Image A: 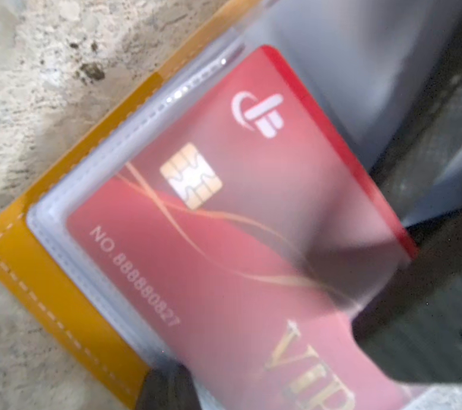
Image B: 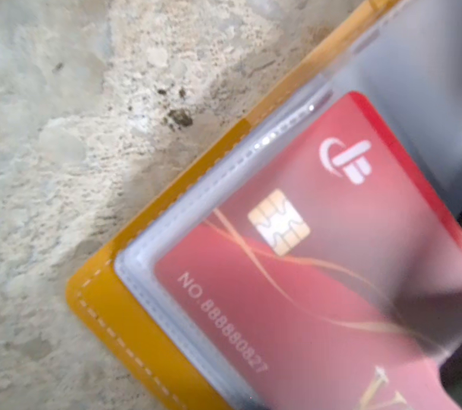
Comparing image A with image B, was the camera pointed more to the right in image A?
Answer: yes
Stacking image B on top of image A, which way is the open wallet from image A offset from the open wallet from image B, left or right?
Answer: left
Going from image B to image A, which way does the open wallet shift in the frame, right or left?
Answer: left
